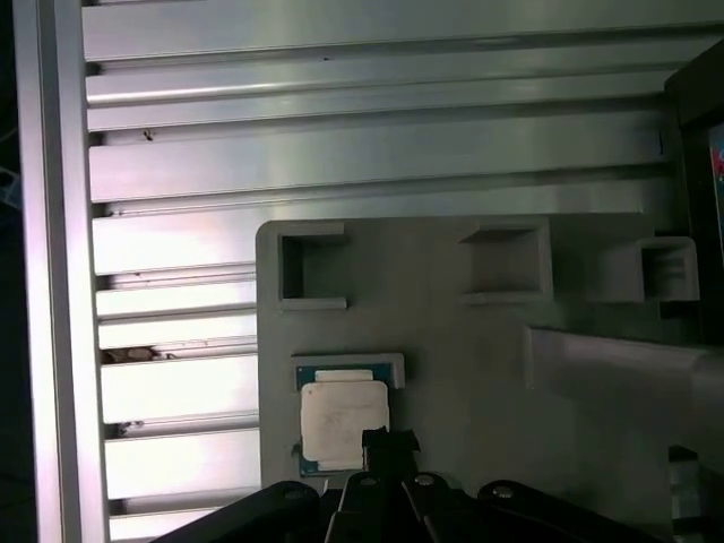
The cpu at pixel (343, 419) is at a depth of 22 cm.
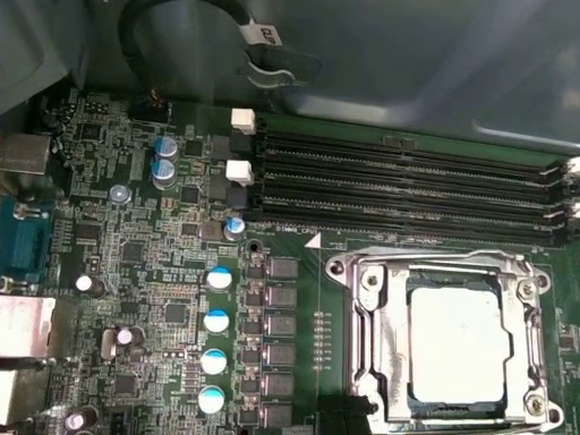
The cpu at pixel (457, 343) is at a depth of 17 cm.
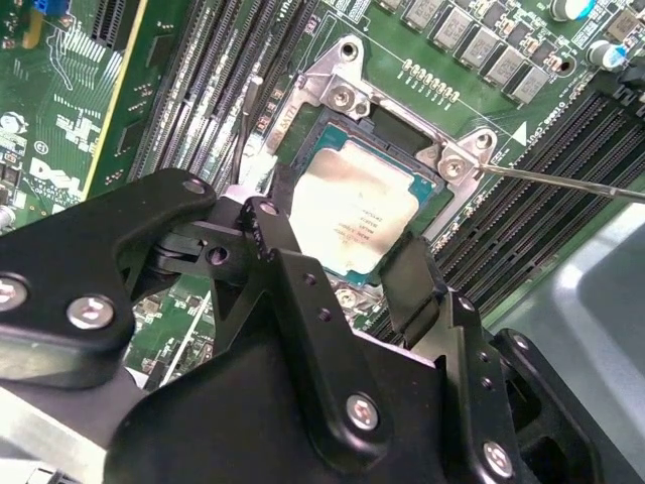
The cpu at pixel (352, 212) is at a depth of 15 cm.
